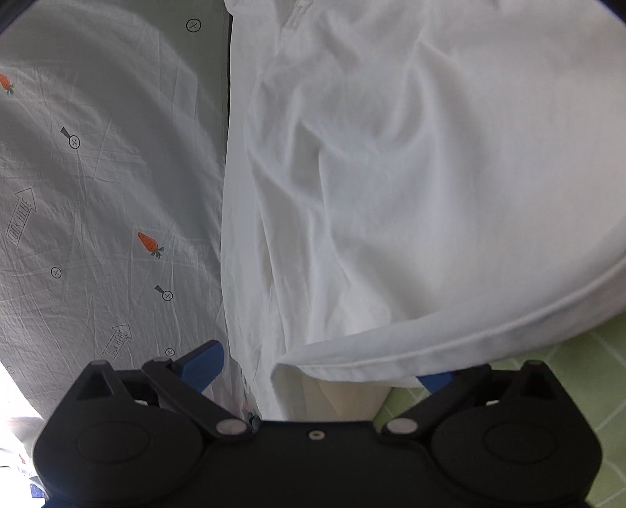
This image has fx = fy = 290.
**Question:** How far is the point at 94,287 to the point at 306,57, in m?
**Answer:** Roughly 0.631 metres

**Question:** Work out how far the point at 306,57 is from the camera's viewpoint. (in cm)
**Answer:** Roughly 18.5 centimetres

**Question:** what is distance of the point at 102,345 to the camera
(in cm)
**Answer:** Roughly 59.7 centimetres

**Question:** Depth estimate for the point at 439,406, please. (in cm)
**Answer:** Roughly 6.3 centimetres

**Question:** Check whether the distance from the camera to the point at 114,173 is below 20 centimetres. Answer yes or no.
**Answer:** No

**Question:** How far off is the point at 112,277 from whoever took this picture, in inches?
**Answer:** Roughly 20.9 inches

